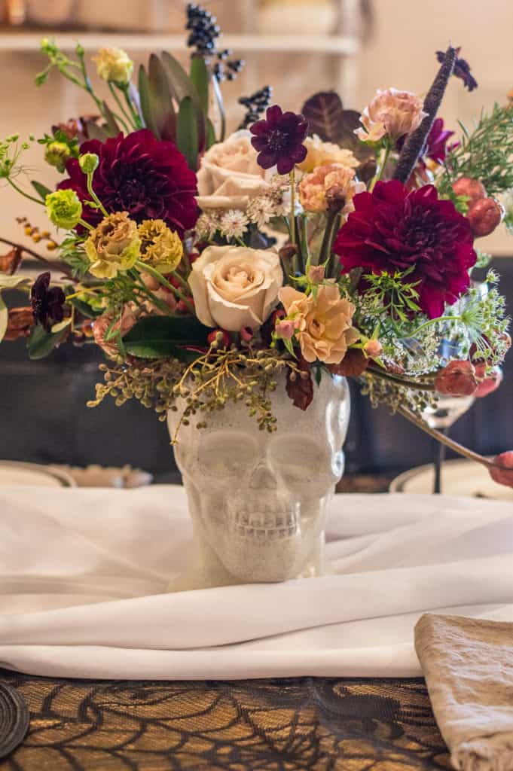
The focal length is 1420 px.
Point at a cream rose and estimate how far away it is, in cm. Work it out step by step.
Pixel: (235, 286)
Opposite edges: (193, 300), (281, 270)
Span in the image = sqrt((281 - 193)^2 + (300 - 270)^2) = 93 px
True span ≈ 5.9 cm
Depth = focal length * true span / span in the image = 1420 * 5.9 / 93 = 90.1 cm
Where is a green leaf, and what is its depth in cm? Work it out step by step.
Pixel: (184, 91)
Opposite edges: (165, 51), (203, 149)
Span in the image = sqrt((203 - 165)^2 + (149 - 51)^2) = 105 px
True span ≈ 7.7 cm
Depth = focal length * true span / span in the image = 1420 * 7.7 / 105 = 104.1 cm
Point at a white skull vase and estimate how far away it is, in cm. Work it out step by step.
Pixel: (261, 487)
Opposite edges: (211, 586), (323, 375)
Span in the image = sqrt((323 - 211)^2 + (586 - 375)^2) = 239 px
True span ≈ 16.6 cm
Depth = focal length * true span / span in the image = 1420 * 16.6 / 239 = 98.6 cm
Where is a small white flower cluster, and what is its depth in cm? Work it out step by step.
Pixel: (251, 214)
Opposite edges: (196, 234), (289, 194)
Span in the image = sqrt((289 - 196)^2 + (234 - 194)^2) = 101 px
True span ≈ 6.6 cm
Depth = focal length * true span / span in the image = 1420 * 6.6 / 101 = 92.8 cm
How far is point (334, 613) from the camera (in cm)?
96.7
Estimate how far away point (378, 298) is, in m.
0.896
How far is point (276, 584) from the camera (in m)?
0.977
